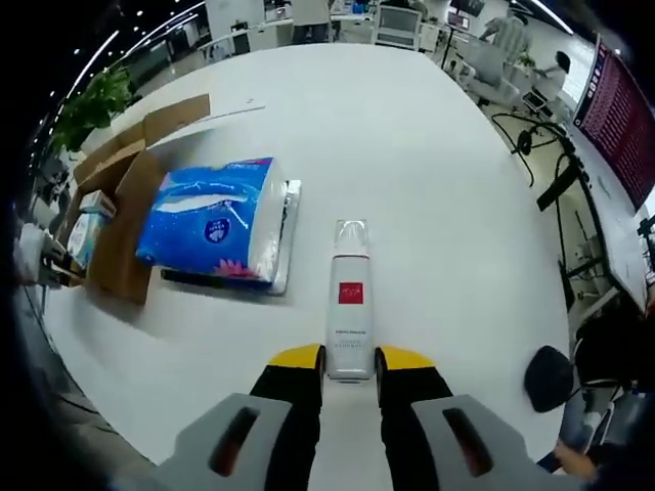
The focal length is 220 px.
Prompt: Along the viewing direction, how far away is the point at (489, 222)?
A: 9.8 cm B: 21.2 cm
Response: B

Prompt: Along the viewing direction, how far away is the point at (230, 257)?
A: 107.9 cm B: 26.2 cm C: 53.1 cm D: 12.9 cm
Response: D

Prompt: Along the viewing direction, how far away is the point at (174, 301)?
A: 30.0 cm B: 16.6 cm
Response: B

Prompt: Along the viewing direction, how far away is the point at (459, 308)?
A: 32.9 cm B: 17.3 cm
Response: B

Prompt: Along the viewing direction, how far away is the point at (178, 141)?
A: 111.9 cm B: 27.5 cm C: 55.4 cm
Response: B

